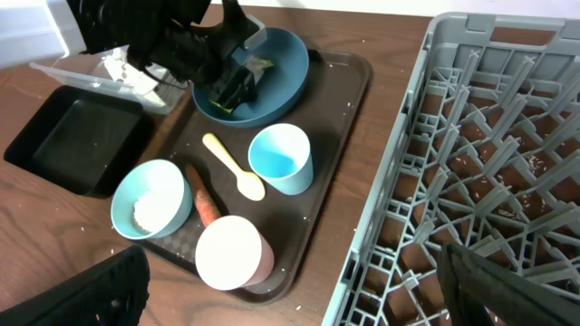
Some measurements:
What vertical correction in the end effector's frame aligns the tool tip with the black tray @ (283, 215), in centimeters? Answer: 16.5 centimetres down
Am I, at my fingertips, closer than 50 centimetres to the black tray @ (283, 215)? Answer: yes
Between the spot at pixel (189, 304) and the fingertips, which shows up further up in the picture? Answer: the fingertips
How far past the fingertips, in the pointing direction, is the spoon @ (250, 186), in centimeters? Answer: 30.5 centimetres
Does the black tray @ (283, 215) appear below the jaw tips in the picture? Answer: no
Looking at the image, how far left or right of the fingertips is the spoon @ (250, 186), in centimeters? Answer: 5.6 centimetres left
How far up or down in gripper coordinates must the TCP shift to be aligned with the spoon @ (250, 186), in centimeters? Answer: 14.0 centimetres down
